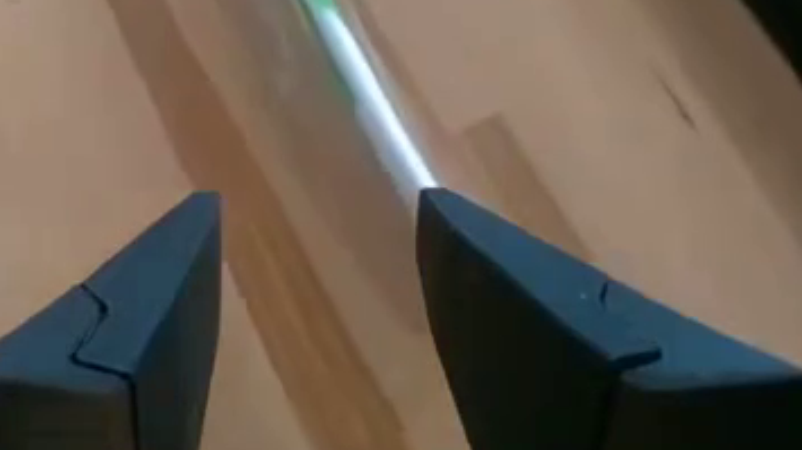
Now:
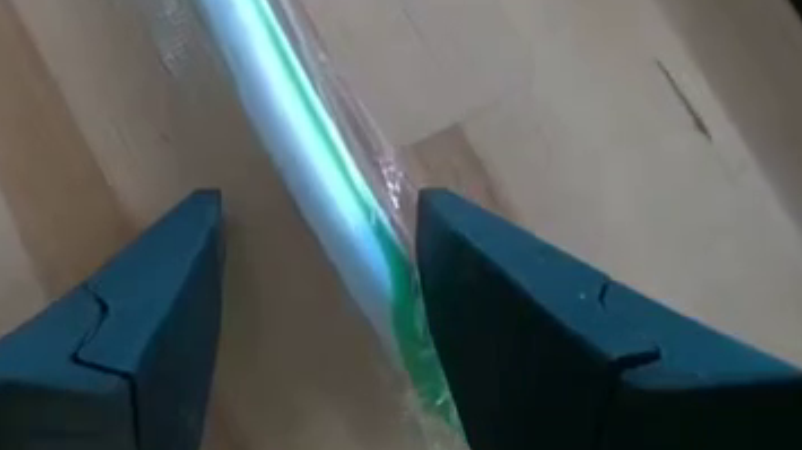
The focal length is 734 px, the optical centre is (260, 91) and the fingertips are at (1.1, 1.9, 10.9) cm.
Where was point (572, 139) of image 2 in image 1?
[584, 127]
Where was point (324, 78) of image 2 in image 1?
[393, 77]
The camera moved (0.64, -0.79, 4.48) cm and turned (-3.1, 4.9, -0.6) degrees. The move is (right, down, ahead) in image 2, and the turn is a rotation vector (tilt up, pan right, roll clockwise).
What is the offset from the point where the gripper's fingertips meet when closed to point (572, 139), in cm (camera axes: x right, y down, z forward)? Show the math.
In image 1: (584, 127)
Lens distortion: small
With the camera's turn undone = (584, 127) rotated by (3.1, -4.9, 0.6) degrees = (511, 90)
Disparity in x = 511 - 572 = -61 px
Pixels from centre = 511 - 260 = 251 px
Depth = (focal length * move right - pixels from centre * move ahead) / disparity = (734 * 0.64 - 251 * 4.48) / (-61) = (469.76 - 1124.48) / (-61) = -654.72 / (-61) = 10.7 cm
Right of the camera = (x - centre x) * depth / focal length = (572 - 260) * 10.7 / 734 = 4.5 cm
Down from the camera = (y - centre y) * depth / focal length = (139 - 91) * 10.7 / 734 = 0.7 cm
Offset = (right, down, depth) - fingertips = (4.5, 0.7, 10.7) - (1.1, 1.9, 10.9) = (3.4, -1.2, -0.2) cm
Would closing now pinch that exact spot? maybe
